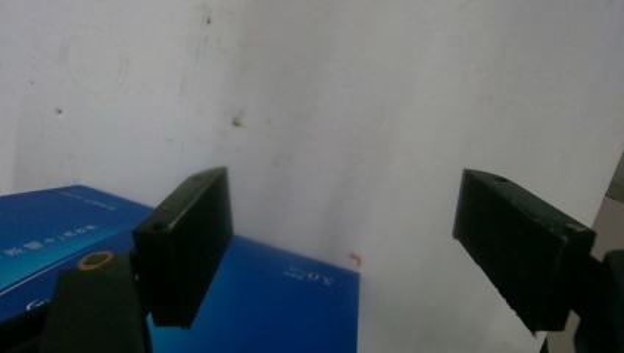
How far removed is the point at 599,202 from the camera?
0.689 ft

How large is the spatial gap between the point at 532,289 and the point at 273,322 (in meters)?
0.123

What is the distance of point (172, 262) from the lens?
0.230 feet

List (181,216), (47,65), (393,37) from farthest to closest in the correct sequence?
(47,65) → (393,37) → (181,216)

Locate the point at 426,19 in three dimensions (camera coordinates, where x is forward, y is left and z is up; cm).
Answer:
(20.9, -7.5, 10.4)

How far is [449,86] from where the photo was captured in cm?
21.3

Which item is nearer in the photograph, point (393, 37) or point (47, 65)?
point (393, 37)

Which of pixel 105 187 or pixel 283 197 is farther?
pixel 105 187

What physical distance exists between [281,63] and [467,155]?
0.473 feet

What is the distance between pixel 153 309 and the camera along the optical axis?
73mm

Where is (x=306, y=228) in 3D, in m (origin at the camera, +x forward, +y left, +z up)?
(0.243, 0.004, -0.039)

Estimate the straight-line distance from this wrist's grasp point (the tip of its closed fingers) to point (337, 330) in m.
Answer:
0.091

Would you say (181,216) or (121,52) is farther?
(121,52)

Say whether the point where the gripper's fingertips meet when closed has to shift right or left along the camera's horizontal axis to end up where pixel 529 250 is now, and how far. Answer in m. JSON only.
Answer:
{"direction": "right", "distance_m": 0.040}

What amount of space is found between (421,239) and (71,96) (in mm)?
298

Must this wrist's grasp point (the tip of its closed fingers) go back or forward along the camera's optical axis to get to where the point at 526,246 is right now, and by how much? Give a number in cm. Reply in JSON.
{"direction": "back", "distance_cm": 3.9}

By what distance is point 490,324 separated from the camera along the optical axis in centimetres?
23.4

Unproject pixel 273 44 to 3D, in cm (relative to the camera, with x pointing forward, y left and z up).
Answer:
(22.7, 2.8, 9.4)

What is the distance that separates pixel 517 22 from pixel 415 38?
2.46 inches

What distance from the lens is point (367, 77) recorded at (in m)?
0.220

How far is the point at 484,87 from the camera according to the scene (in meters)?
0.210

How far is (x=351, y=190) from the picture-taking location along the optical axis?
0.767 ft

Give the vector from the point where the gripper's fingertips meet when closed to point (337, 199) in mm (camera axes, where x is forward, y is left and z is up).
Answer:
(123, -9, -9)

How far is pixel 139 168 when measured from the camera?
257mm

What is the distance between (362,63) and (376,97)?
0.025 metres

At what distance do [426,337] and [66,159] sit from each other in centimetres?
32.5

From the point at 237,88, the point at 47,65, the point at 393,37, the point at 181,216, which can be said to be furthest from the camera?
the point at 47,65
